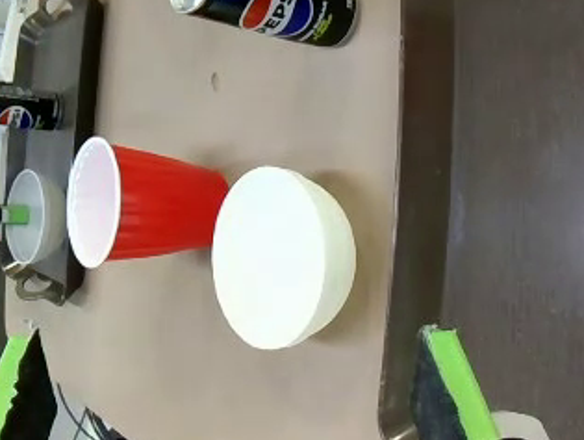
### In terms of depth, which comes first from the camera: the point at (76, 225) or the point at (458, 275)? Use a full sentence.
Of the point at (76, 225) and the point at (458, 275), the camera is closer to the point at (458, 275).

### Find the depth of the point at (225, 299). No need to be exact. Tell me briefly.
The point at (225, 299) sits 45 centimeters from the camera.

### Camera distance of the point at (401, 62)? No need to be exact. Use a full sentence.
The distance between the lens and the point at (401, 62) is 35 centimeters.

